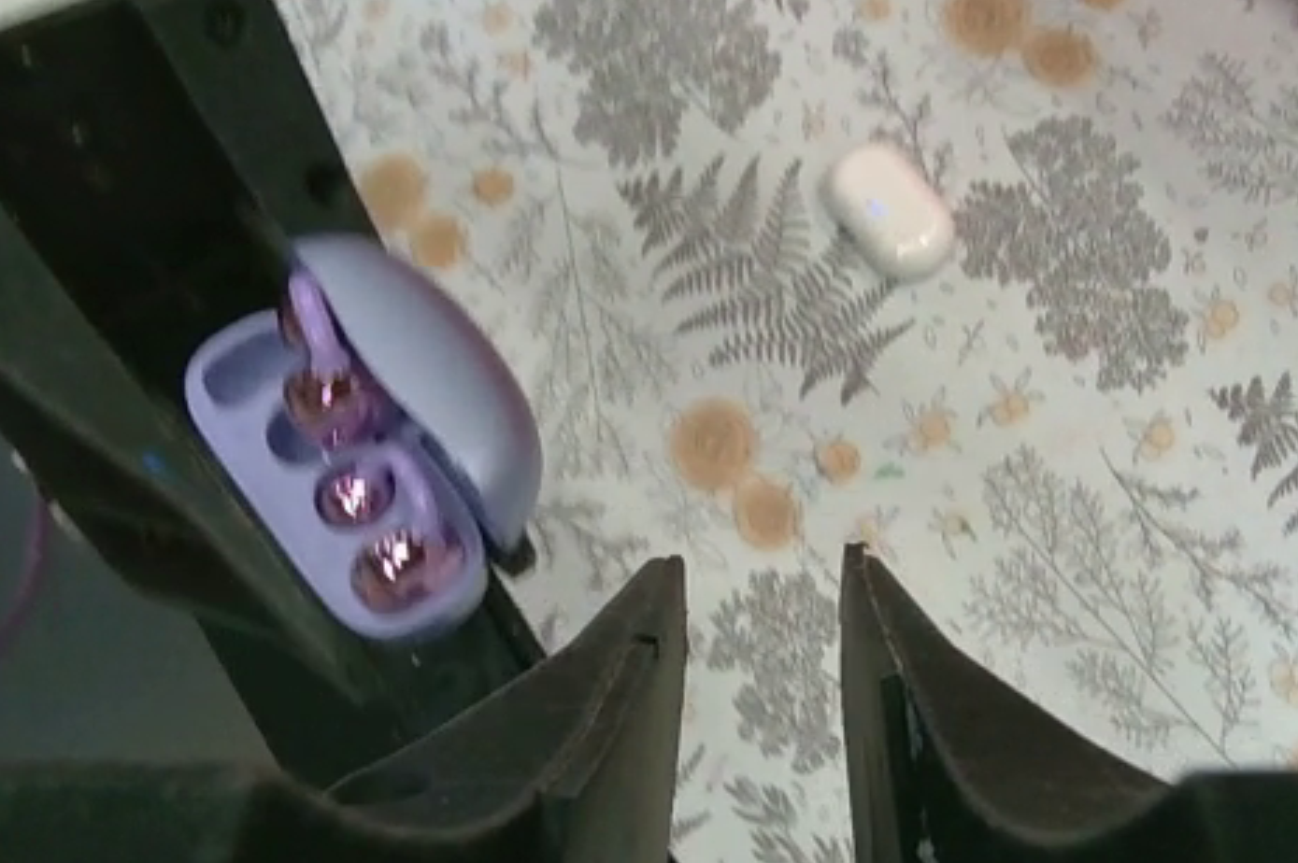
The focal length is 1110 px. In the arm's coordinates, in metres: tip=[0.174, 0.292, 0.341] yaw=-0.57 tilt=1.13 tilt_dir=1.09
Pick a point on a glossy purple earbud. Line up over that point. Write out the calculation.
Glossy purple earbud: at (413, 561)
Going straight down, the gripper lands at: (912, 668)
Error right in the image ≈ -0.059 m
Error up in the image ≈ 0.005 m
Image right, in the arm's axes = (cos(yaw), sin(yaw)) = (cos(-0.57), sin(-0.57)) = (0.842, -0.540)
Image up, in the arm's axes = (-sin(yaw), cos(yaw)) = (0.540, 0.842)
Move = error right × image right + error up × image up = -0.059 × (0.842, -0.540) + 0.005 × (0.540, 0.842) = (-0.047, 0.036) m
Target = tip + move = (0.174, 0.292) + (-0.047, 0.036) = (0.127, 0.328) m
Distance to move = √((-0.047)² + 0.036²) = 0.059 m
Lined up before moving (within 0.02 m)? 0.059 ≥ 0.02, so no
